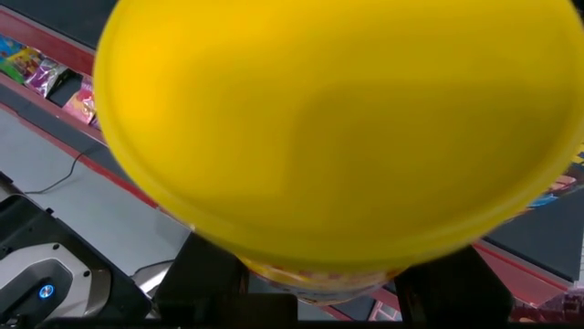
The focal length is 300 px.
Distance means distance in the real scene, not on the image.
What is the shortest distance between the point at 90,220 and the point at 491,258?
138.2 cm

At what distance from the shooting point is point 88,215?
1229 mm

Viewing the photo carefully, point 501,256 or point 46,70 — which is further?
point 46,70

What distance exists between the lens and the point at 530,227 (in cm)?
27.7

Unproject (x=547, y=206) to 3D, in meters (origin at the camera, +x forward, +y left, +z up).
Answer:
(0.286, -0.247, -0.039)

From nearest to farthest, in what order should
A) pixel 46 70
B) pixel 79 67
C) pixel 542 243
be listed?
pixel 542 243, pixel 79 67, pixel 46 70

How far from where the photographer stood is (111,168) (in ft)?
4.053

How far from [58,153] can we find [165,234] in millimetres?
654

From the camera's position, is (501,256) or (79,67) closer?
(501,256)

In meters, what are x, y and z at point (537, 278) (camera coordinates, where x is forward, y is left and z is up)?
(0.269, -0.223, -0.101)

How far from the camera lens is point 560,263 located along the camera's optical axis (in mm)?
263

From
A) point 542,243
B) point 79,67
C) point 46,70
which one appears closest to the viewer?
point 542,243

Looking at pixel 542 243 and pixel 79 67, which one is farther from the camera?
pixel 79 67

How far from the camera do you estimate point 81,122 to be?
2.848 ft

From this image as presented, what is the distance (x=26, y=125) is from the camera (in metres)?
1.379

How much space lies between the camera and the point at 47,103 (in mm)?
917

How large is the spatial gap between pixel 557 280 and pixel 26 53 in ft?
4.488

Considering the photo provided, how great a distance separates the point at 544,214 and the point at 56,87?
46.98 inches

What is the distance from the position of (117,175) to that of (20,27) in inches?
34.74

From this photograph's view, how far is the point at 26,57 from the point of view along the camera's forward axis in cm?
95.2

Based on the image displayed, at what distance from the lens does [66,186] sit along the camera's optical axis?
1.286 meters

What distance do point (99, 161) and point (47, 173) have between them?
277 millimetres

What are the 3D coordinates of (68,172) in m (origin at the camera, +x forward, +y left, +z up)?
(1.307, 0.971, -0.027)
